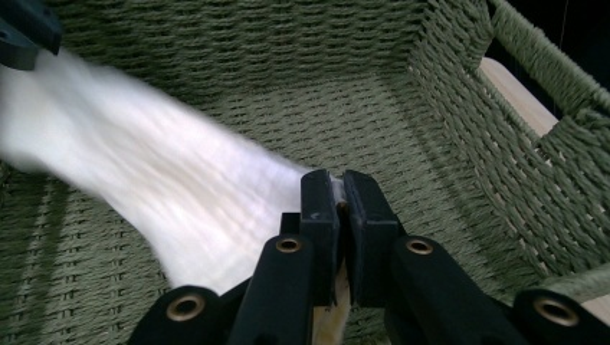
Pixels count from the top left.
Tell me the depth offset from the surface at x=43, y=321 to the surface at x=377, y=51. Reply in plain English.
Estimated 12.5 centimetres.
I need the actual distance from the fabric at x=166, y=200 to the basket floor at x=360, y=122, not the on-screen one. Reply in plain English.
21.2 centimetres or so.
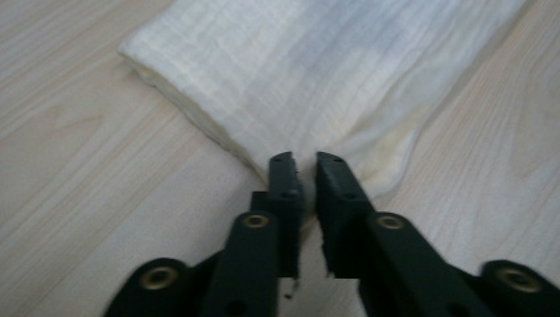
Tell me the depth offset from the cloth at x=317, y=73 to the surface at x=525, y=20. Reply in plain English.
Estimated 2.6 centimetres.
I need the actual distance from the surface at x=470, y=82 to the cloth at x=317, y=73, not the on-screen one. Reply in plain English.
8.0 centimetres or so.
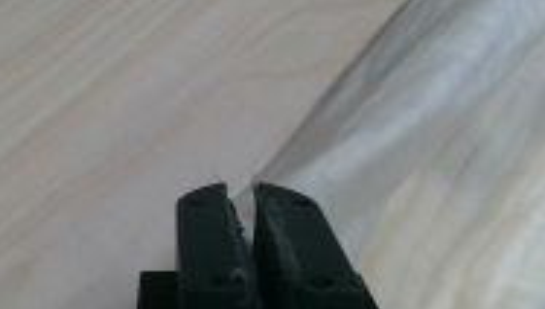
I need the actual distance from the cloth at x=505, y=112 to the surface at x=499, y=80, not the on-screen one. Reply in plain English.
1.0 centimetres or so.
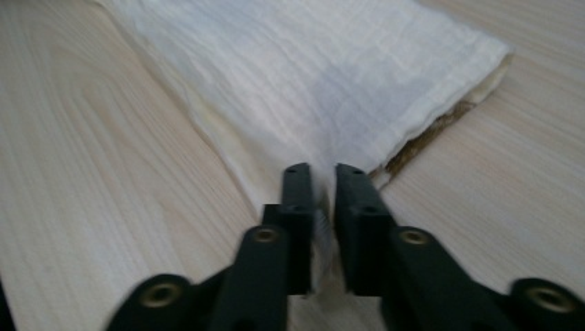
I need the actual distance from the surface at x=151, y=309 to the surface at x=127, y=69, not the on-screen one. Reply in plain English.
17.4 centimetres or so.
